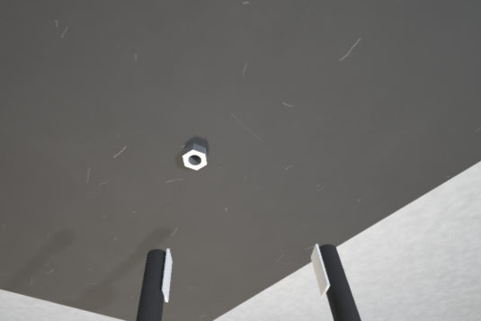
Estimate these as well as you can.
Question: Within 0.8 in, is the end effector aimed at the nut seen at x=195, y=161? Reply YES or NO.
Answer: NO

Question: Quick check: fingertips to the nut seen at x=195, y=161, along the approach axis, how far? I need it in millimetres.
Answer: 102 mm

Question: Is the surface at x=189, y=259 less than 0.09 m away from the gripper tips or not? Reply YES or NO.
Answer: NO

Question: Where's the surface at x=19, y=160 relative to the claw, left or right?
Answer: Left

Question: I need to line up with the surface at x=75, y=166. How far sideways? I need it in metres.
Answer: 0.121 m to the left

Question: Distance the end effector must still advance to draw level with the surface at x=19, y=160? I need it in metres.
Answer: 0.109 m

